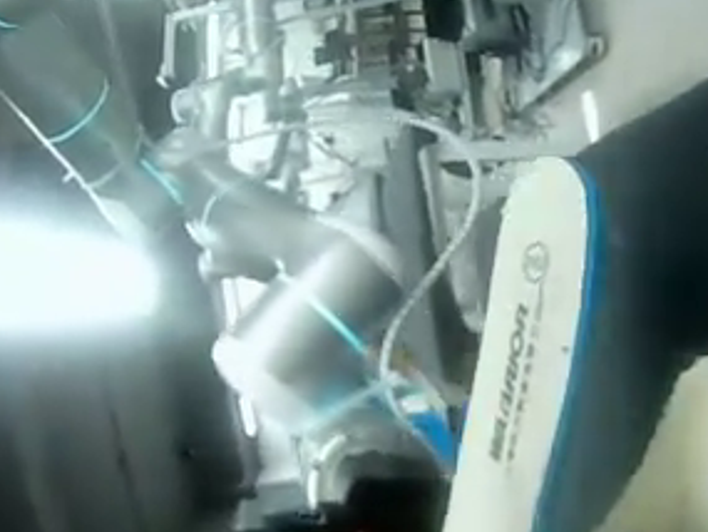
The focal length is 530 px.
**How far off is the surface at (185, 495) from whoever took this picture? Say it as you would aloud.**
Four hundred ninety-four centimetres

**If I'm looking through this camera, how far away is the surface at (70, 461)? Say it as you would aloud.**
Three hundred twenty-six centimetres

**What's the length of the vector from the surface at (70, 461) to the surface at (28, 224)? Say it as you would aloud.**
One hundred seventy-one centimetres

